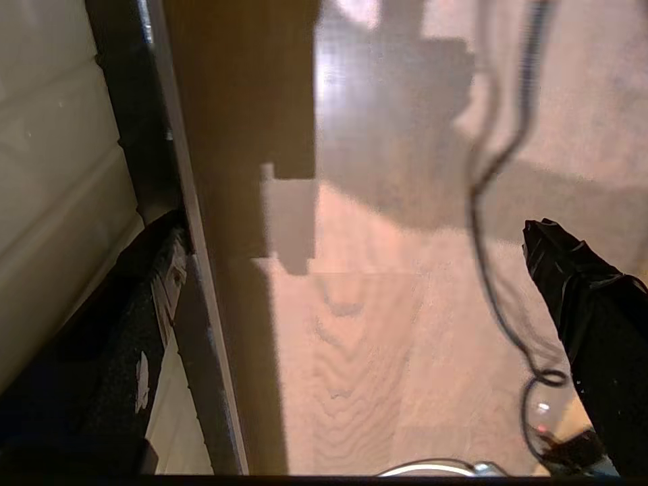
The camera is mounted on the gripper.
distant one of the point at x=387, y=184, the point at x=418, y=38 ... the point at x=387, y=184
the point at x=428, y=260 depth from viewpoint ... 48.9 cm
camera-to-point at x=416, y=336 distance ... 57.0 cm
camera-to-point at x=399, y=177 distance ... 40.8 cm
estimated depth of the point at x=266, y=30 ... 31.5 cm
dist the point at x=387, y=184 to the point at x=512, y=314 ... 26.9 cm
point-to-point distance the point at x=266, y=30–the point at x=428, y=260 ... 29.2 cm
